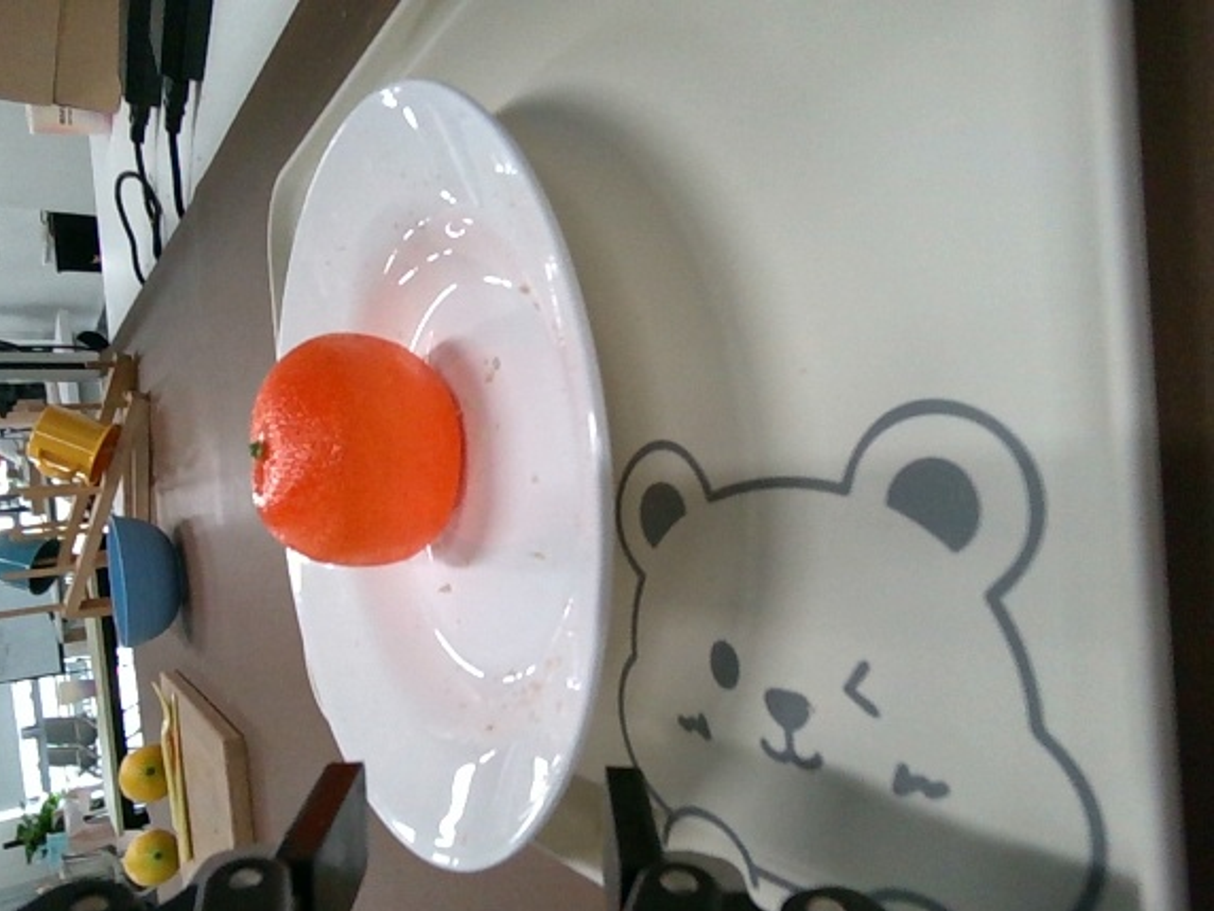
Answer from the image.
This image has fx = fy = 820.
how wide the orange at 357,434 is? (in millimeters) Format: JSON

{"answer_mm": 62}

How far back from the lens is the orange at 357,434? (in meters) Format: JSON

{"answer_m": 0.234}

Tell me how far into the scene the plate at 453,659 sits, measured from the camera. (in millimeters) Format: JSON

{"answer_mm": 281}

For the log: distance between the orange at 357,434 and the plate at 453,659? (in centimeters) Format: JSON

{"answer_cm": 8.9}

